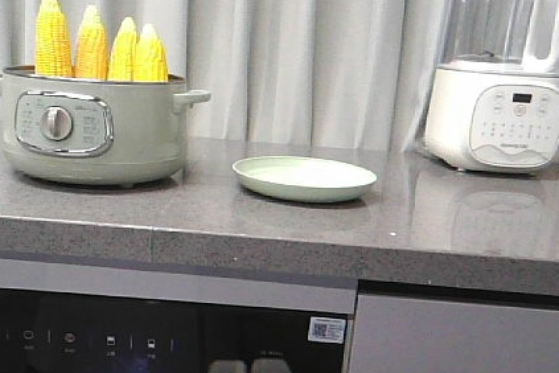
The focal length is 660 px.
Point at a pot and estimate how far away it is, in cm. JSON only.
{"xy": [70, 130], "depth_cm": 78.4}
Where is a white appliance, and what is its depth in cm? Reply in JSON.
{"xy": [496, 114], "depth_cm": 107.5}
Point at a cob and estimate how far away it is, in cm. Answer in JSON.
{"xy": [53, 57], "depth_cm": 90.4}
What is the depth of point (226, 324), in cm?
75.6
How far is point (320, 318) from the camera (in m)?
0.749
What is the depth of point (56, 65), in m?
0.905
